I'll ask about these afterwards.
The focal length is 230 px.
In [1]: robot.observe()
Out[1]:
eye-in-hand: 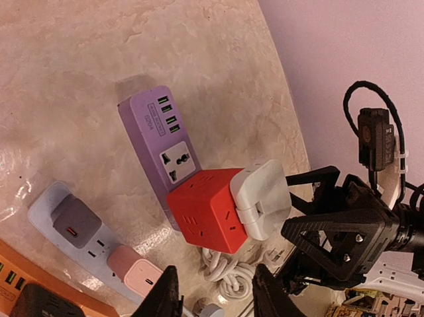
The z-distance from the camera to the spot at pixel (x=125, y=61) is 0.227m.
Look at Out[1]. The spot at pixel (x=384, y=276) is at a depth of 0.300m.
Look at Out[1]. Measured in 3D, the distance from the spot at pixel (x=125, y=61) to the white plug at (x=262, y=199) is 0.197m.
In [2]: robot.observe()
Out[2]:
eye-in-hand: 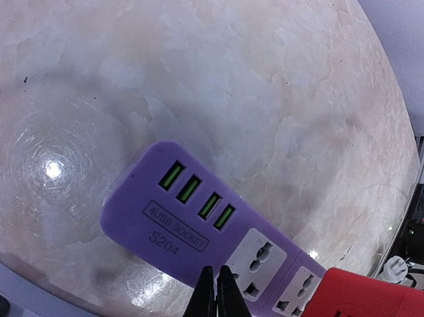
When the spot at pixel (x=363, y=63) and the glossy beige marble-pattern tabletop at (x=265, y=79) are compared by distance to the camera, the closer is the glossy beige marble-pattern tabletop at (x=265, y=79).
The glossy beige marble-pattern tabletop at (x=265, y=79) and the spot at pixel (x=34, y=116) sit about 0.143m from each other.
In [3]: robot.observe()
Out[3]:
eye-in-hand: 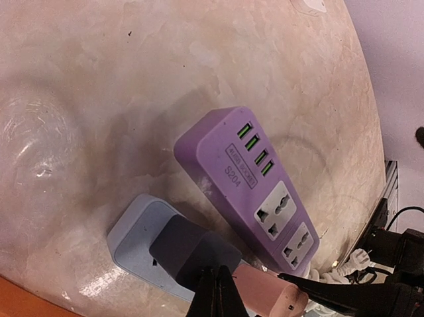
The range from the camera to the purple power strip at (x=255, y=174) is 0.148m.
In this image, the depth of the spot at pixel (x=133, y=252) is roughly 0.113m.
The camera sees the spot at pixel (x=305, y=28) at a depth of 0.220m.
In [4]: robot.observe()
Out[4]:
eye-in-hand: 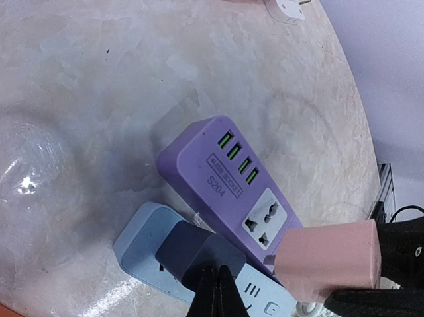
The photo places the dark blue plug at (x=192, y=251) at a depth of 0.097m.
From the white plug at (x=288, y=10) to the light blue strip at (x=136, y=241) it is 0.266m.
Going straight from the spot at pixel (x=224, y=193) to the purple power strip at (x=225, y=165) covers 0.017m.
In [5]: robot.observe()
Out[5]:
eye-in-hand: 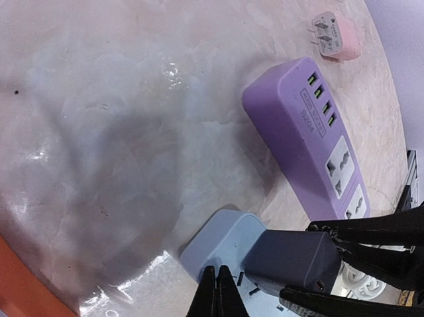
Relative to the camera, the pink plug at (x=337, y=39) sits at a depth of 0.167m.
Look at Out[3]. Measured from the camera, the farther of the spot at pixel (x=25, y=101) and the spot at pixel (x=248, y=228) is the spot at pixel (x=248, y=228).
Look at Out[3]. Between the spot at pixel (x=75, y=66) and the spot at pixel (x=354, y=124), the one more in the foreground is the spot at pixel (x=75, y=66).
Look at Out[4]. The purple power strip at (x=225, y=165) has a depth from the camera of 0.140m.
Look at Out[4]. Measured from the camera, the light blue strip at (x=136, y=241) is 0.111m away.
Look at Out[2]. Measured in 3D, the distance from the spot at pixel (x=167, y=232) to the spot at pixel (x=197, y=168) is 0.030m.
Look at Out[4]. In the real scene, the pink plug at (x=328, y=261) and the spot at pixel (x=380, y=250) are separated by 0.039m, point to point.
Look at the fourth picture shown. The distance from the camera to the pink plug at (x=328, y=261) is 0.077m.
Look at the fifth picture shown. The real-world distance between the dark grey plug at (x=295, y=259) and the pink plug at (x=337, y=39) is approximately 0.184m.
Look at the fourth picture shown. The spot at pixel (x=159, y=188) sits 0.148m from the camera.
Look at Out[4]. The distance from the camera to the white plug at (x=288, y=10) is 0.217m.
